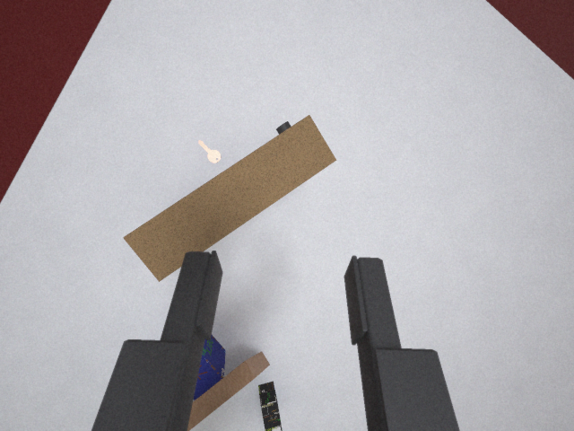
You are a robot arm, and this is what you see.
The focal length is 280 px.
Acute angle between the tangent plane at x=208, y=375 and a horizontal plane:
0°
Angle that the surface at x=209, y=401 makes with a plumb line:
59°
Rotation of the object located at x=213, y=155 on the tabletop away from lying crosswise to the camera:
56°
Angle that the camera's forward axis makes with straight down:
12°
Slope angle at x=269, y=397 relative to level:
90°
